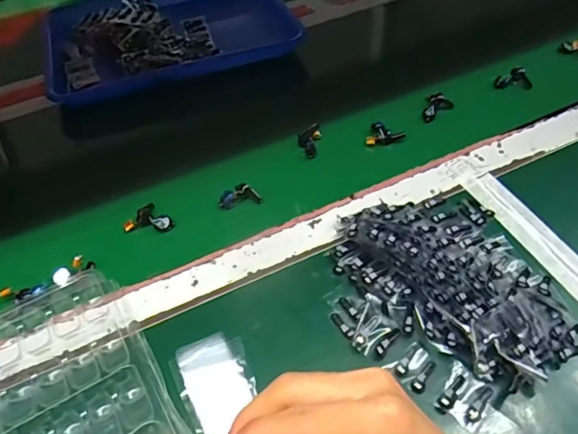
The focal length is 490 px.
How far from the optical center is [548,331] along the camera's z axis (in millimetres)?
380

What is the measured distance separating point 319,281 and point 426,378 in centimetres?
11.7

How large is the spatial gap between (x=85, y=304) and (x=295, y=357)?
18.9 cm

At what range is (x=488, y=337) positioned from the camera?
0.36 metres

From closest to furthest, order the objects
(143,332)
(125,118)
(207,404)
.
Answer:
(207,404), (143,332), (125,118)

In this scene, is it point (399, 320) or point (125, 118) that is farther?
point (125, 118)

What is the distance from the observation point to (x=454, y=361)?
38.0 cm

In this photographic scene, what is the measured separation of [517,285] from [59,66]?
1.940ft

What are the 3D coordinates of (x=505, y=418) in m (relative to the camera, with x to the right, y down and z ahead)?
(0.156, 0.145, 0.358)

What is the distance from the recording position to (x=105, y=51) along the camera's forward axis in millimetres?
651

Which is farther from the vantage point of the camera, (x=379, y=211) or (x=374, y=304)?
(x=379, y=211)

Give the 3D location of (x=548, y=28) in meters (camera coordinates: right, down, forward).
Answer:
(0.401, -0.290, 0.770)

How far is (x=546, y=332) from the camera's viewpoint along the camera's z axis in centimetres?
37.9

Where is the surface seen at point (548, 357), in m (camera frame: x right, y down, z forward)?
(0.194, 0.105, 0.374)

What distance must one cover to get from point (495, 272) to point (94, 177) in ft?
1.62

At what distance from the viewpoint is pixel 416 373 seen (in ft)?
1.24

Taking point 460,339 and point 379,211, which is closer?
point 460,339

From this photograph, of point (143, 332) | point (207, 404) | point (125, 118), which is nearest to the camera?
point (207, 404)

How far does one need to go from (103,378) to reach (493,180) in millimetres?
403

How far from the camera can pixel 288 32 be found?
643mm

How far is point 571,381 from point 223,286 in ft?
0.93

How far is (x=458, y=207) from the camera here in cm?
47.9

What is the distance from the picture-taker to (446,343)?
385mm
